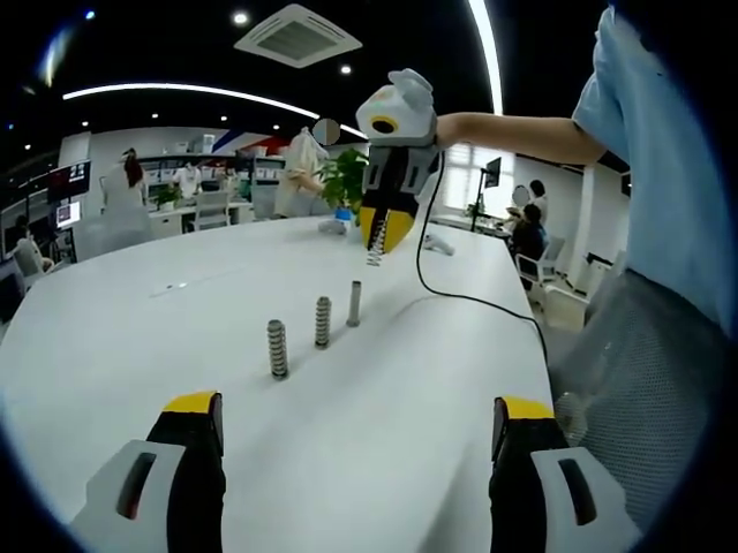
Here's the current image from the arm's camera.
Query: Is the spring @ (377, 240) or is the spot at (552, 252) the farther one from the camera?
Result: The more distant is the spot at (552, 252).
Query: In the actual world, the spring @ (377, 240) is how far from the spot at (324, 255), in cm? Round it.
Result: I get 39 centimetres.
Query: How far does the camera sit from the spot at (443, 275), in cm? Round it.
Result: The camera is 56 centimetres from the spot at (443, 275).
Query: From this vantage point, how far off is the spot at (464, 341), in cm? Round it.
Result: Depth: 29 centimetres.
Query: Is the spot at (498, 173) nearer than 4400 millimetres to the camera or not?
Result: yes
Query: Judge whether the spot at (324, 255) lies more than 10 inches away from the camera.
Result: yes
